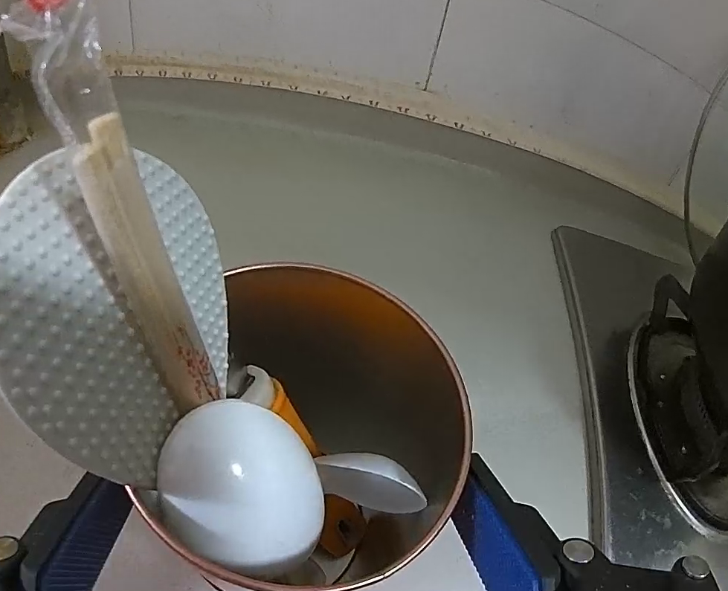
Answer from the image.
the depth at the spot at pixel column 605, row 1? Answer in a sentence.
Looking through the camera, the spot at pixel column 605, row 1 is about 328mm away.
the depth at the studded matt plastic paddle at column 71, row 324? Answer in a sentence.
Looking through the camera, the studded matt plastic paddle at column 71, row 324 is about 68mm away.
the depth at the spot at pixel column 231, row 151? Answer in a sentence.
Looking through the camera, the spot at pixel column 231, row 151 is about 378mm away.
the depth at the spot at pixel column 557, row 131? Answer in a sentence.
Looking through the camera, the spot at pixel column 557, row 131 is about 445mm away.
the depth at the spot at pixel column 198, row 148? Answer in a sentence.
Looking through the camera, the spot at pixel column 198, row 148 is about 374mm away.
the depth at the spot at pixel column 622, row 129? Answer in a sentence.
Looking through the camera, the spot at pixel column 622, row 129 is about 432mm away.
